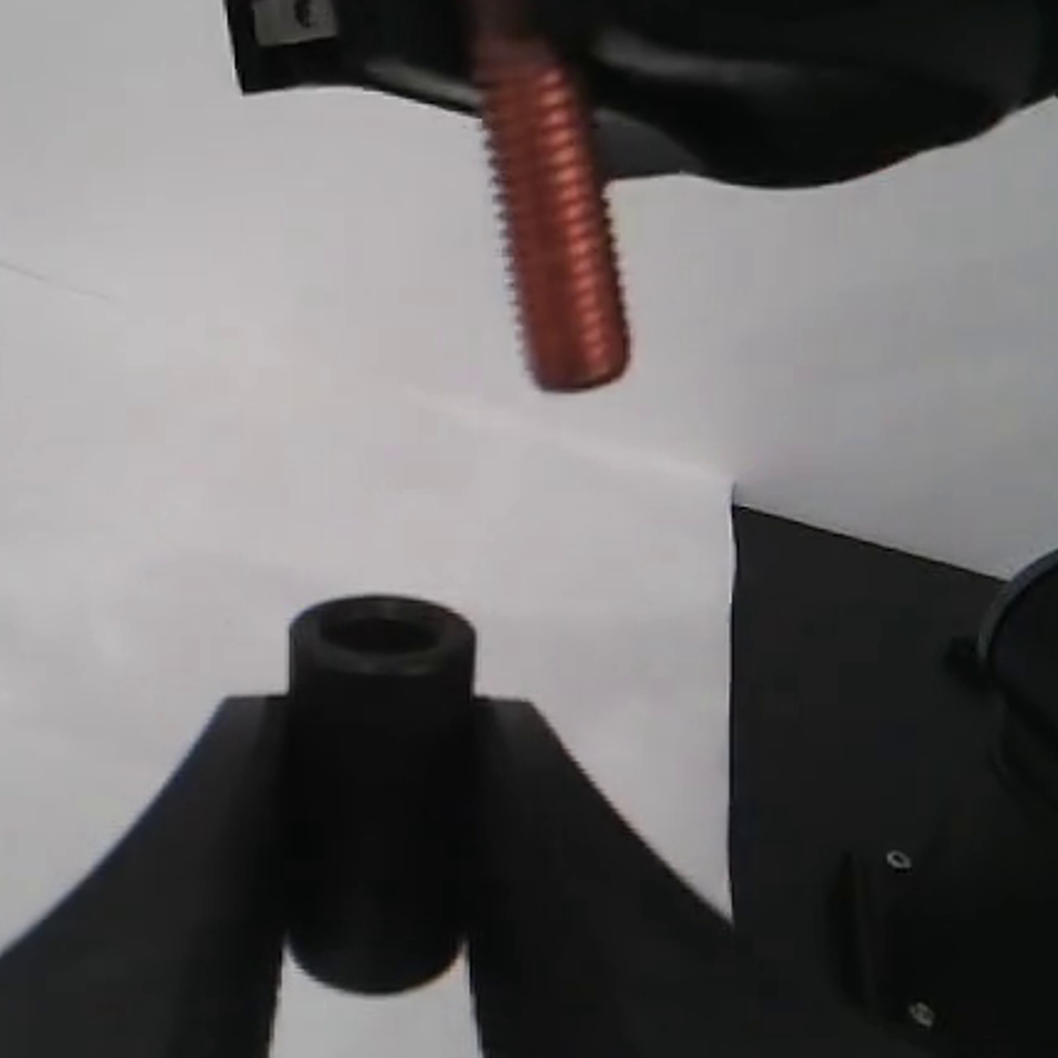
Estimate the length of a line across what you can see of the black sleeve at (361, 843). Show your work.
Physical size ≈ 3.6 cm
Endpoints: (344, 990), (392, 597)
Size in pixels = √((392 − 344)² + (990 − 597)²) = 396 px
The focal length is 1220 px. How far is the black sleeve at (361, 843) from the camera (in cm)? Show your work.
Distance from the camera = focal length × physical size ÷ size in pixels = 1220 × 3.6 ÷ 396 = 11.1 cm
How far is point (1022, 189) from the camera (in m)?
0.593
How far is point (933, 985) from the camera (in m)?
0.428
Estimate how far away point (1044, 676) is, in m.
0.376
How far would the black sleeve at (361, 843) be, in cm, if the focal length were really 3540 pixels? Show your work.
Distance from the camera = focal length × physical size ÷ size in pixels = 3540 × 3.6 ÷ 396 = 32.2 cm
